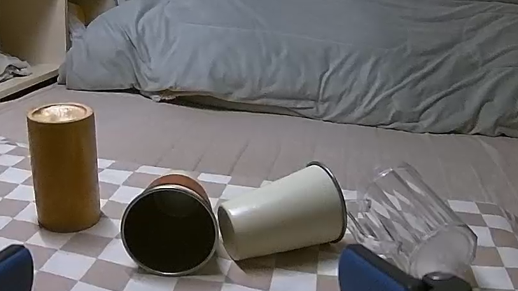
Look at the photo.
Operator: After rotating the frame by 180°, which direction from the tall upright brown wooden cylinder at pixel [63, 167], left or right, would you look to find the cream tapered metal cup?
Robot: left
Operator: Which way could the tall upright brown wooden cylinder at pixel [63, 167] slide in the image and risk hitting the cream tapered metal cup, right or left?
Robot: right
